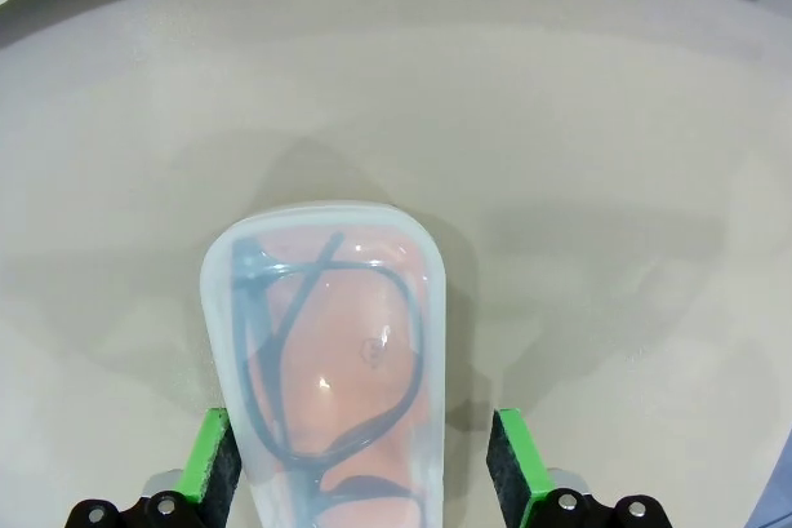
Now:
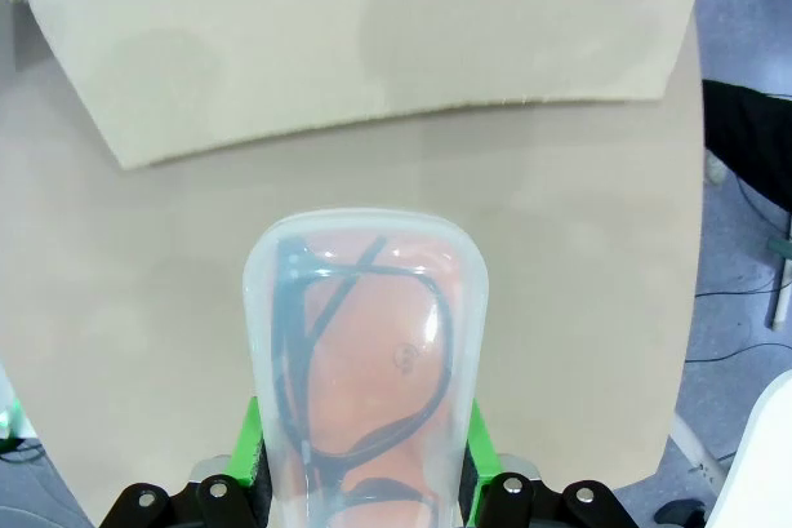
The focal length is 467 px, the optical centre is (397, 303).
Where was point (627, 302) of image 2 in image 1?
[732, 366]
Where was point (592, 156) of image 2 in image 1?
[709, 73]
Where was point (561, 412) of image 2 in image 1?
out of view
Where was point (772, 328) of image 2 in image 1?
hidden
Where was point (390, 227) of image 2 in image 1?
moved
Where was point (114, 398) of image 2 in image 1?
out of view
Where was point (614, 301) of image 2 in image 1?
[714, 363]
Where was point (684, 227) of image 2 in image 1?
out of view
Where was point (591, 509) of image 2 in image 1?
on the gripper
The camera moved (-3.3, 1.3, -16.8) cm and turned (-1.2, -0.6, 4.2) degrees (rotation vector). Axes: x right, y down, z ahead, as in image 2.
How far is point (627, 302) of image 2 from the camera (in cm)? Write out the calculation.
In image 1: (732, 366)
Lens distortion: too large to triangulate
Depth ≈ 32.3 cm
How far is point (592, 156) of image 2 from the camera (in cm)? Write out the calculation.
In image 1: (709, 73)
Lens distortion: too large to triangulate
Depth ≈ 27.8 cm
